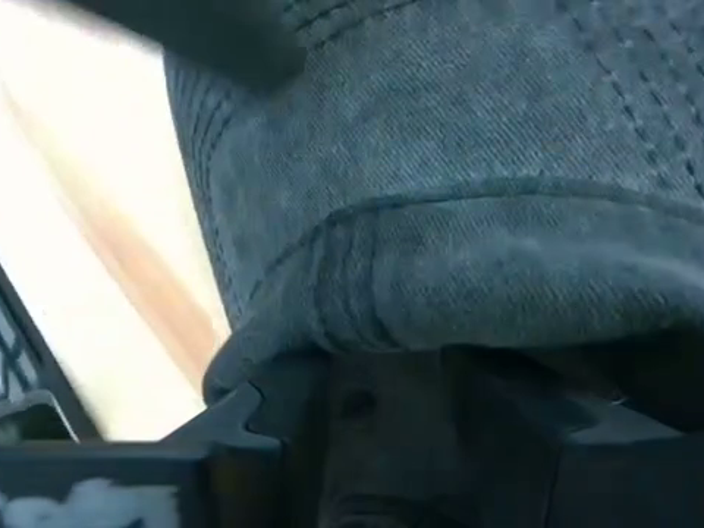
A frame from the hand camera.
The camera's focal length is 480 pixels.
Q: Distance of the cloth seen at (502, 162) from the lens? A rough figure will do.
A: 0.08 meters
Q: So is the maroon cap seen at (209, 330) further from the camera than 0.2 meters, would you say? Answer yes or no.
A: I don't see a maroon cap.
